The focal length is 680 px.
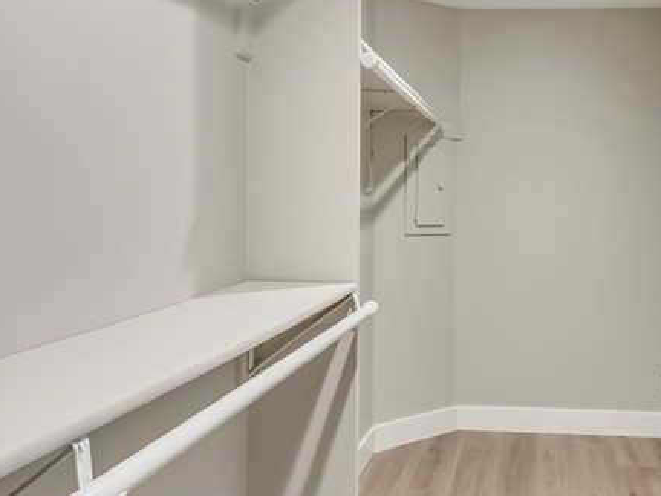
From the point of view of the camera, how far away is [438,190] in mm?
3483

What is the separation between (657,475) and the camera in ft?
9.56

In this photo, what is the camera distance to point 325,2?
1.63 metres

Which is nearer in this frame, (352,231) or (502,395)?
(352,231)

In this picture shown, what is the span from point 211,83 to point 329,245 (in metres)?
0.44

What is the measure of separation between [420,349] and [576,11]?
77.5 inches

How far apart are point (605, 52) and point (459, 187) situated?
106cm

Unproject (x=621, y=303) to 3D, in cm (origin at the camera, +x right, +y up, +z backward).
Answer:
(156, -30, -342)

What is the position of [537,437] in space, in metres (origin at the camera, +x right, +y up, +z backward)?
(1.11, -1.00, -3.52)

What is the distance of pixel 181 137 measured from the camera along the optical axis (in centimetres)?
144

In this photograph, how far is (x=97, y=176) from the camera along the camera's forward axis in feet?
3.96

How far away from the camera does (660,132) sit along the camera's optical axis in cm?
329

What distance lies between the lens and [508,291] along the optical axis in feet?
11.8

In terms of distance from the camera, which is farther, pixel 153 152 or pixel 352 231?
pixel 352 231

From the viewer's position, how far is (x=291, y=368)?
1.19 meters

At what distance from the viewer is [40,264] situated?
1088 mm

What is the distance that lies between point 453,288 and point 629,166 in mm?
1152

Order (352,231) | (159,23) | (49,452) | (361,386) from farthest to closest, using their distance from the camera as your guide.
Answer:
(361,386), (352,231), (159,23), (49,452)

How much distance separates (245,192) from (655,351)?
104 inches

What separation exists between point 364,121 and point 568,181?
1155 mm

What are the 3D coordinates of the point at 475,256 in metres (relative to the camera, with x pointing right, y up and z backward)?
(0.80, -0.04, -3.64)

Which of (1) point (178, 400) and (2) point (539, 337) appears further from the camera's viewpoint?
(2) point (539, 337)

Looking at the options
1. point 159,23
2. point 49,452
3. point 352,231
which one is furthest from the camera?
point 352,231
